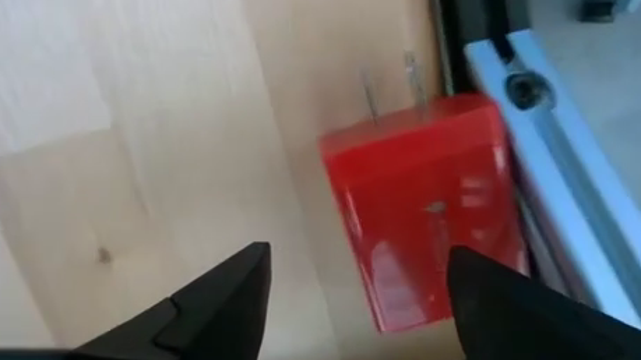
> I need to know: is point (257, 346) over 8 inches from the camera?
No
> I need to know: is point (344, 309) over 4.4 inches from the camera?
Yes
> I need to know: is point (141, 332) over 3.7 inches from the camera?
No
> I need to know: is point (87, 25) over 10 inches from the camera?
No
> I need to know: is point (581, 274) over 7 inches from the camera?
No
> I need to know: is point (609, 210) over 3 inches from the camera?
Yes
